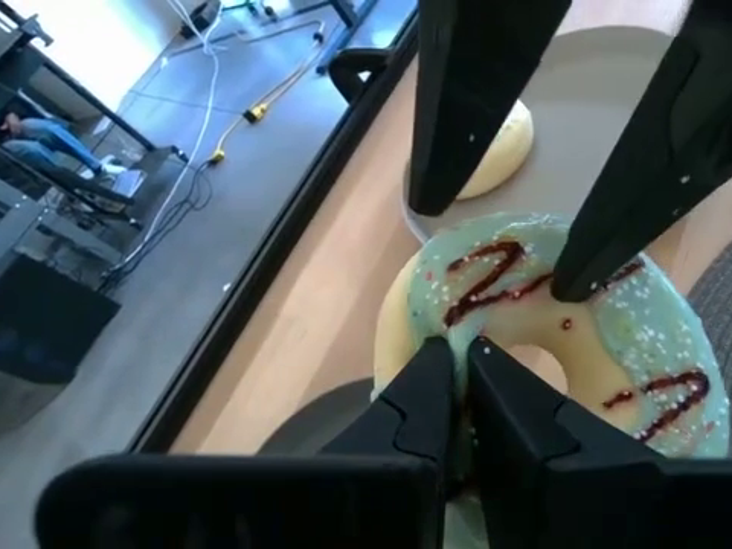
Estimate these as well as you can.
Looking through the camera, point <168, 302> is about 237.1 centimetres away.
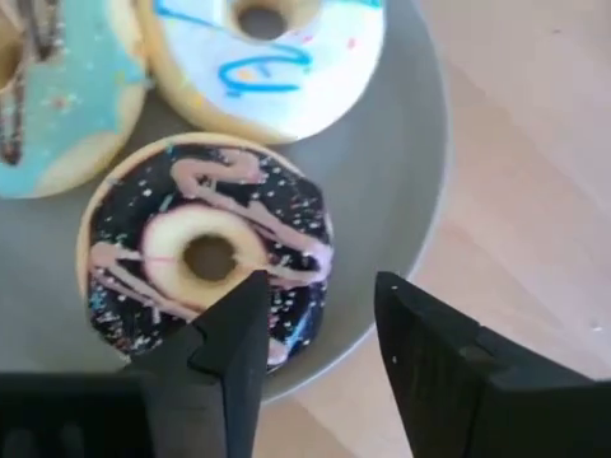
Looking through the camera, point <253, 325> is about 7.5 centimetres away.
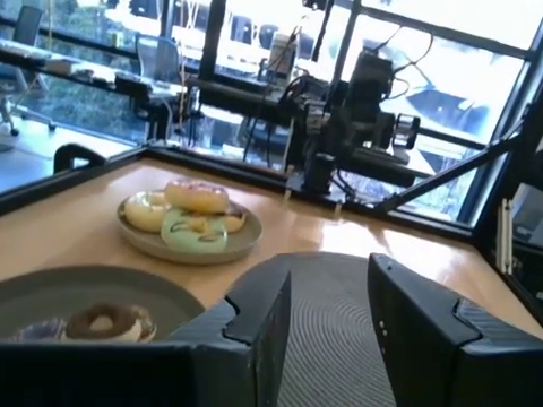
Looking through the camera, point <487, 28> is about 244.6 centimetres away.
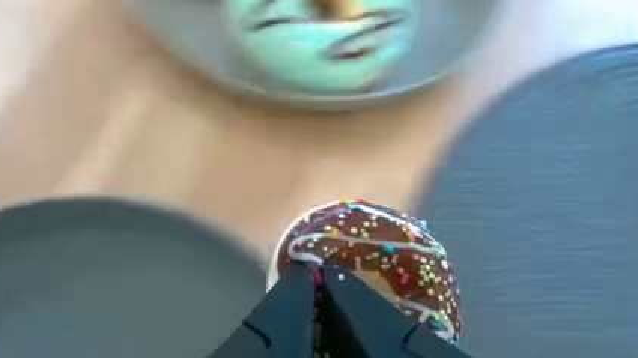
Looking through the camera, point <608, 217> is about 22.3 centimetres away.
